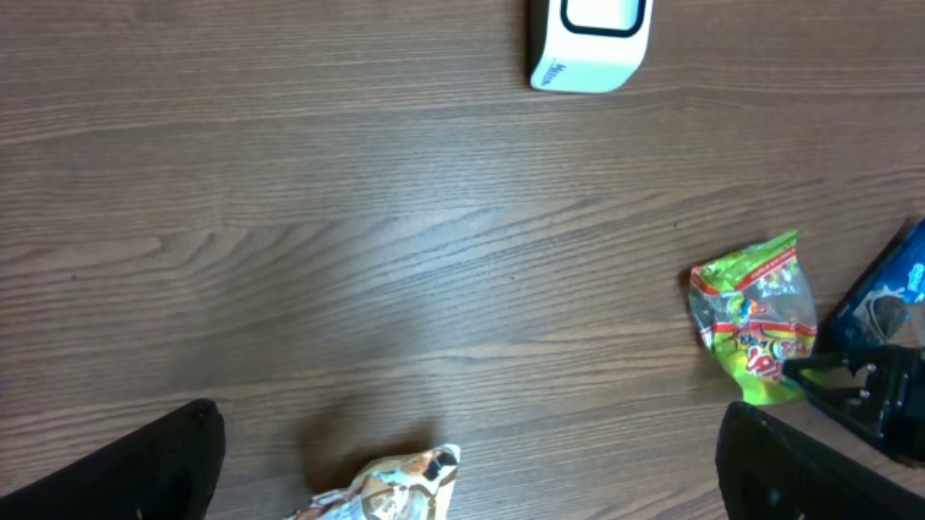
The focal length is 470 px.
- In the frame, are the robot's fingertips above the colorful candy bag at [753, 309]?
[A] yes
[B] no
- B
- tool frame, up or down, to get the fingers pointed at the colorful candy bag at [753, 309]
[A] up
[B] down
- B
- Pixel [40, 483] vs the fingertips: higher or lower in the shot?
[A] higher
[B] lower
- B
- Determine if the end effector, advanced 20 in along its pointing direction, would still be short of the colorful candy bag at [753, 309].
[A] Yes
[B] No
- B
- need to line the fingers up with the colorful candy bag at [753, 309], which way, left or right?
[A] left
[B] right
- B
